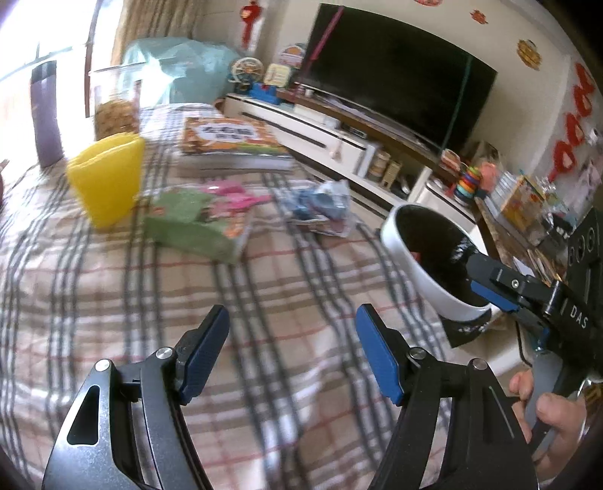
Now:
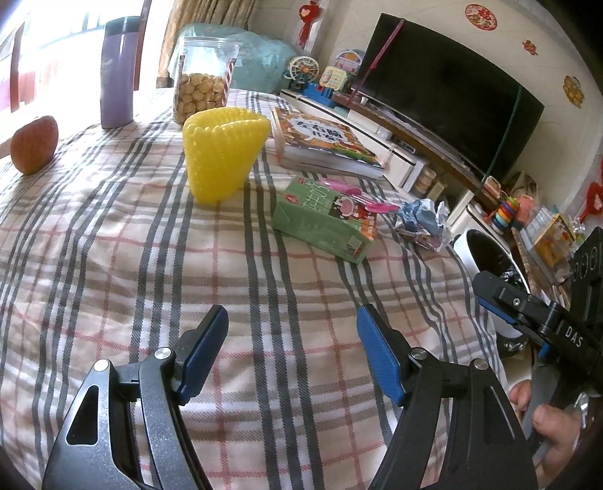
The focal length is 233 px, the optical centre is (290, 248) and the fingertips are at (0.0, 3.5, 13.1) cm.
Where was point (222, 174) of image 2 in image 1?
[106, 199]
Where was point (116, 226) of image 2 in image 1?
[38, 259]
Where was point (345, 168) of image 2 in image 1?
[247, 165]
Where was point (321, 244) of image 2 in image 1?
[195, 250]
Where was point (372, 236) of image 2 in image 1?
[236, 234]
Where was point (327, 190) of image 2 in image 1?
[200, 194]
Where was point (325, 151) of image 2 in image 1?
[223, 152]
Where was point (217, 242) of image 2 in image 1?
[104, 262]
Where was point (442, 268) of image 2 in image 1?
[351, 255]
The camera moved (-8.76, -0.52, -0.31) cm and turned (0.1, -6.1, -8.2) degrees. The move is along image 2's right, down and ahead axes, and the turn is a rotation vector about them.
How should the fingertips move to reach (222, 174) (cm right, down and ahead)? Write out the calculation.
In image 1: (106, 199)
Lens distortion: too large to triangulate
Depth: about 17.7 cm
Right of the camera: about -5.5 cm
Down from the camera: about -6.0 cm
From the fingertips = (right, down, depth) - fingertips = (-5.5, -6.0, 17.7) - (0.0, 3.5, 13.1) = (-5.5, -9.5, 4.6) cm
If I closed now, would that point be between the fingertips? no
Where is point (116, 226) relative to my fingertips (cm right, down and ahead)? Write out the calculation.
In image 1: (38, 259)
Lens distortion: too large to triangulate
Depth: about 14.9 cm
Right of the camera: about -14.0 cm
Down from the camera: about -1.7 cm
From the fingertips = (right, down, depth) - fingertips = (-14.0, -1.7, 14.9) - (0.0, 3.5, 13.1) = (-14.0, -5.2, 1.8) cm
If I closed now, would that point be between the fingertips? no
